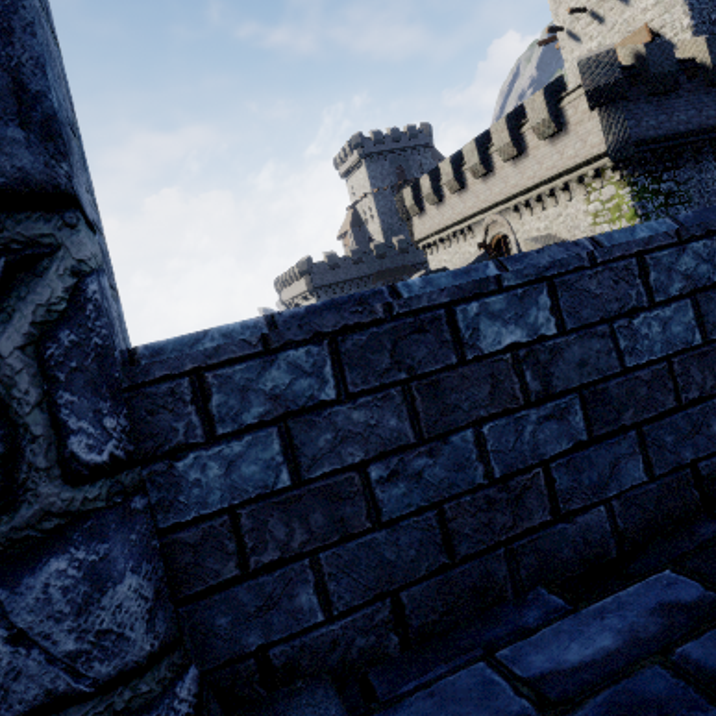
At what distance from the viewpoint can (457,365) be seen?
1.82 meters

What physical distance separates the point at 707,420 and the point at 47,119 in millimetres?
2276

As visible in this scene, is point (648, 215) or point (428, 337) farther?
point (648, 215)

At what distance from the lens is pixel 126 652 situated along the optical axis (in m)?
1.50

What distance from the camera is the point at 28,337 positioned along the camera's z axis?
1416 millimetres

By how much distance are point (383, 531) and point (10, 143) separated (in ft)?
4.60

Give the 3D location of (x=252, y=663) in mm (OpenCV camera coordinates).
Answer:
(-269, 781, 1677)

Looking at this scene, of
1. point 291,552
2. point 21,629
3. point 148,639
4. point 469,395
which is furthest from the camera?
point 469,395

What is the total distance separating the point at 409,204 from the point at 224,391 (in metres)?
37.5

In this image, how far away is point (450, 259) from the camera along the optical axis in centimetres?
3626

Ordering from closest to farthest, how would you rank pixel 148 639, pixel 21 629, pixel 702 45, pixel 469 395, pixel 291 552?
pixel 21 629, pixel 148 639, pixel 291 552, pixel 469 395, pixel 702 45

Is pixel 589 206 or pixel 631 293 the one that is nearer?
pixel 631 293

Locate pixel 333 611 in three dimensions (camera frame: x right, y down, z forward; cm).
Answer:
(-6, 68, 173)

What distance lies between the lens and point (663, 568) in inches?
72.0

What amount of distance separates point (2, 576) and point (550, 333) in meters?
1.59

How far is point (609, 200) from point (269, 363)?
2348 centimetres

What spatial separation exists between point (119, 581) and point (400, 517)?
74cm

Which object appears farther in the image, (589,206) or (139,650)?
(589,206)

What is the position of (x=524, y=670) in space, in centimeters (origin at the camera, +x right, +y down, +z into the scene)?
(42, 77, 159)

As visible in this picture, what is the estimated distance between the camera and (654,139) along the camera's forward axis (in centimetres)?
2047

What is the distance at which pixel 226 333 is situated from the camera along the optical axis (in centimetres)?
166

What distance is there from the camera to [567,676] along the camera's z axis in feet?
5.02

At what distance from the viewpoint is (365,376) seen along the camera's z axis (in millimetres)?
1745
